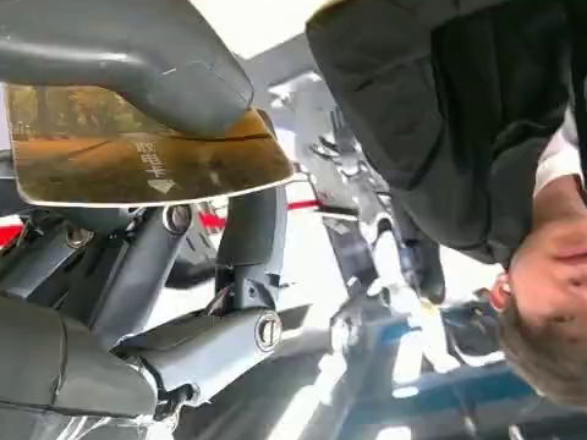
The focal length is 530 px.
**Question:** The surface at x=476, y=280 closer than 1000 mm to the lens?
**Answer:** No

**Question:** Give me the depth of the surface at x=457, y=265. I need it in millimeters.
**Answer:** Close to 2099 mm.

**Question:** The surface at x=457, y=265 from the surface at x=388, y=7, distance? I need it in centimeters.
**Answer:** Around 164.5 cm.

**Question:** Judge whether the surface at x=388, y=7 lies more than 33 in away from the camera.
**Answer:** No

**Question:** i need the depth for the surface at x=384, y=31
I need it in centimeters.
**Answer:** It's about 59.7 cm away.

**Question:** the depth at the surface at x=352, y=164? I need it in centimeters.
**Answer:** Approximately 217.9 cm.

